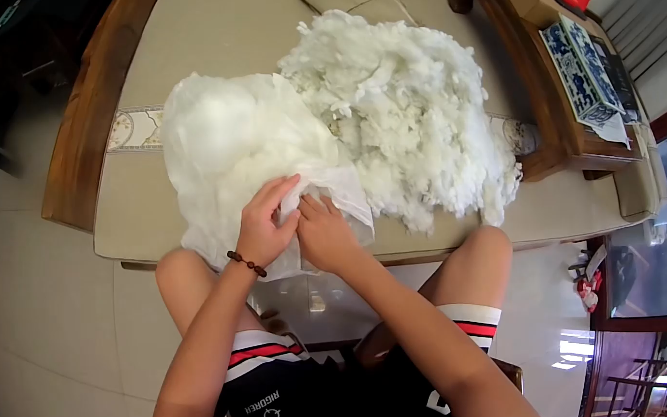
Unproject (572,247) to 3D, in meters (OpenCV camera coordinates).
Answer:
(1.282, 0.214, 1.197)

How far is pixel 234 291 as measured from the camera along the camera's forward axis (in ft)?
1.27

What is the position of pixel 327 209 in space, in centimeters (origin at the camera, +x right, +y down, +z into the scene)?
(-1.0, 0.1, 52.8)

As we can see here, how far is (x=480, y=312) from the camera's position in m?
0.46

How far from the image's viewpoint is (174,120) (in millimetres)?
458

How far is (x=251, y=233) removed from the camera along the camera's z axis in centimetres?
41.2

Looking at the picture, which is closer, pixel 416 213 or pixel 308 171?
pixel 308 171

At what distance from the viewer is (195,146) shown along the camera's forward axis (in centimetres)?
45.8

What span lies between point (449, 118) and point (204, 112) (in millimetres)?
424

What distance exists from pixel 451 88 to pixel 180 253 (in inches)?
22.12

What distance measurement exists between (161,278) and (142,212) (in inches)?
7.76

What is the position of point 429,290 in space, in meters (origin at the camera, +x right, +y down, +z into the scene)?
(0.200, 0.169, 0.578)

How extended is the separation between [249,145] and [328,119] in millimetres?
185

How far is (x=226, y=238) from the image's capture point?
0.51 m

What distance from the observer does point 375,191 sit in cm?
50.7

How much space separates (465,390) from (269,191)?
383 mm

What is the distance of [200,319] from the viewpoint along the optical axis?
35.4 cm

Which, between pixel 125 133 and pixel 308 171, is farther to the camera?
pixel 125 133

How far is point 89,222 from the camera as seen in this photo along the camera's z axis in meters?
0.45

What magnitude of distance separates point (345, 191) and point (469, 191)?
0.745 feet
